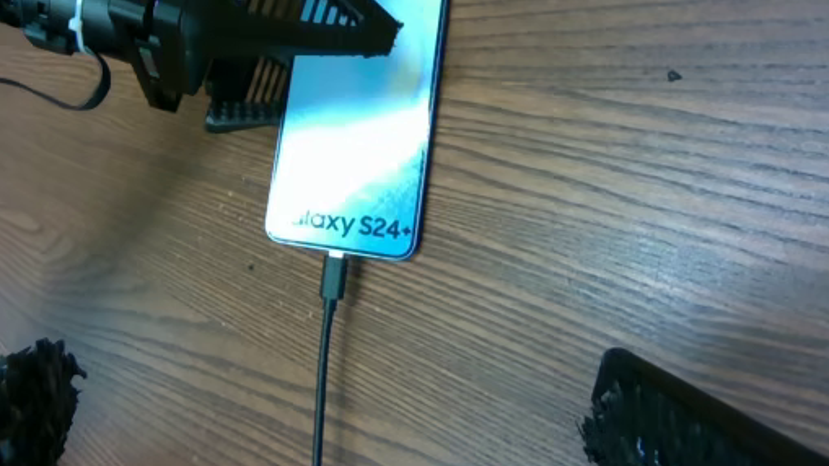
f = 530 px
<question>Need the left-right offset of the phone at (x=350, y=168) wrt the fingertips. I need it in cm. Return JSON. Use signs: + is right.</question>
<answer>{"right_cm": 0.4}</answer>
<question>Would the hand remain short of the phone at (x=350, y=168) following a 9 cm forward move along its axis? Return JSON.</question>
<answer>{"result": true}</answer>
